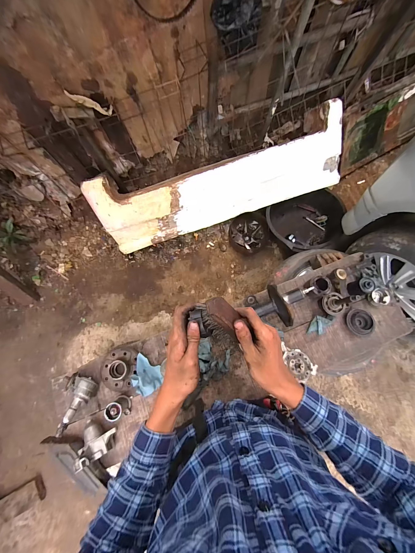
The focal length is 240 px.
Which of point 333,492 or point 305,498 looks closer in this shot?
point 305,498

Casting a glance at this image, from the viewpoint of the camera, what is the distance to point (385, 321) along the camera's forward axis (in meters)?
0.89

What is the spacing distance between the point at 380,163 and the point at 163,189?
1.49 meters

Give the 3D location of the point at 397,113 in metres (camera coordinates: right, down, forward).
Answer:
(1.148, -0.987, 1.431)

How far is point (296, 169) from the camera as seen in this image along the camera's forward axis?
1.31 m

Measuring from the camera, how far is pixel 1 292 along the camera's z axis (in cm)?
136.7

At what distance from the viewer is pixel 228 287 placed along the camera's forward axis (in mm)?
1444

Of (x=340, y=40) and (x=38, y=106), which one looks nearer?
(x=38, y=106)

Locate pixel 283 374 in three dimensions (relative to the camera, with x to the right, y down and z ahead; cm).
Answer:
(11.3, 14.6, 35.3)

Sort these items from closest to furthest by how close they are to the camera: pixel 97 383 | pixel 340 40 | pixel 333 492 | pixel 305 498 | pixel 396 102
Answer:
pixel 305 498 < pixel 333 492 < pixel 97 383 < pixel 340 40 < pixel 396 102

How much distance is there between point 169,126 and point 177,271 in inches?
30.15

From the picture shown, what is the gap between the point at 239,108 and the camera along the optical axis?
1261 mm

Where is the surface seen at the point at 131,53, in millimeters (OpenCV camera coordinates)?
(-256, -746, 790)

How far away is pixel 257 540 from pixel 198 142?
5.062 feet

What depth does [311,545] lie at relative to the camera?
20.0 cm

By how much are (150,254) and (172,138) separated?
25.78 inches

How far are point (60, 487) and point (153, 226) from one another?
4.357 ft

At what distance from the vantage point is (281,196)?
4.553ft

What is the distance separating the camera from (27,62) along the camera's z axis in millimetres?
720

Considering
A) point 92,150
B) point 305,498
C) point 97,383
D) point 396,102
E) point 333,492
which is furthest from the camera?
point 396,102

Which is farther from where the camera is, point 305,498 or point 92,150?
point 92,150

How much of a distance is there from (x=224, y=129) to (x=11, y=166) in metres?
1.10

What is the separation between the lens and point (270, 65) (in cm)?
113.4
